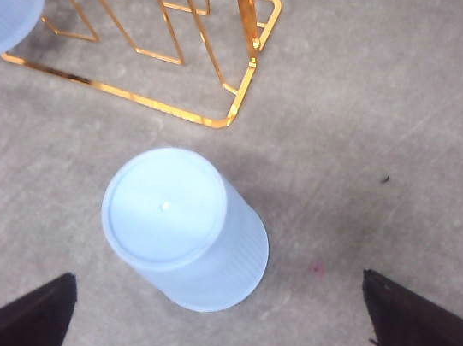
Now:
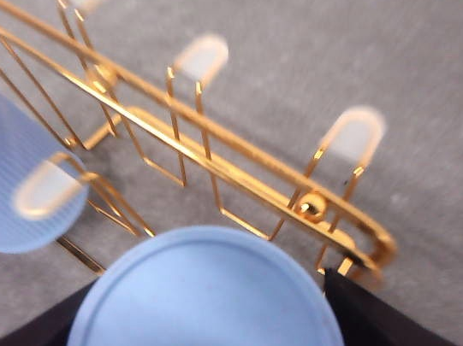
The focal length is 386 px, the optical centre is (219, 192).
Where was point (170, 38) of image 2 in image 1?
out of view
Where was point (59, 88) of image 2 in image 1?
out of view
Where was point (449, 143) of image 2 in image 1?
out of view
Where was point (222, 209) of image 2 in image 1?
[163, 4]
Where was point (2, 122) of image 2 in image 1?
out of view
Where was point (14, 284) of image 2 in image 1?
[5, 106]
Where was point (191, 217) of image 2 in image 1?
[139, 18]
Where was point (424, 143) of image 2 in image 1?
out of view
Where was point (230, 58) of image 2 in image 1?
out of view
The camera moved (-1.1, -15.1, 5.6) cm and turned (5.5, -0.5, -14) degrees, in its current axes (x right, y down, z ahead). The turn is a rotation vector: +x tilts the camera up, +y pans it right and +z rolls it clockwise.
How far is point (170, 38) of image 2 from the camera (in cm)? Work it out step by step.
In image 1: out of view, so can't triangulate
Estimated depth ≈ 38.4 cm
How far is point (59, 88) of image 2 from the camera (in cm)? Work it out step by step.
In image 1: out of view, so can't triangulate
Estimated depth ≈ 36.5 cm
